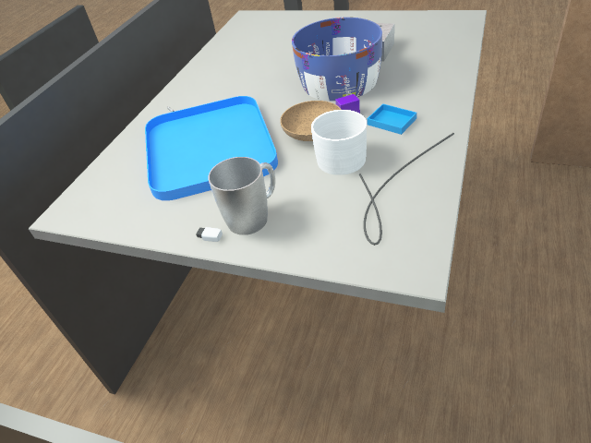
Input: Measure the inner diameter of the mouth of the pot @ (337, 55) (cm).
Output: About 20 cm
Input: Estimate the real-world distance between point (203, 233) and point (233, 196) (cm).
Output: About 11 cm
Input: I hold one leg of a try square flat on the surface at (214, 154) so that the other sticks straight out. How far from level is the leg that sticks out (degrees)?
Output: About 90 degrees
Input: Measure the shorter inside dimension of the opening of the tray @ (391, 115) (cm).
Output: About 6 cm
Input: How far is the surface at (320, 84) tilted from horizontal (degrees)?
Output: About 82 degrees
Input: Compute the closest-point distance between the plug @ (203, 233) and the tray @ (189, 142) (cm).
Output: About 11 cm
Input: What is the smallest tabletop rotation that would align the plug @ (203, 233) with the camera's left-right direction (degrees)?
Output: About 16 degrees
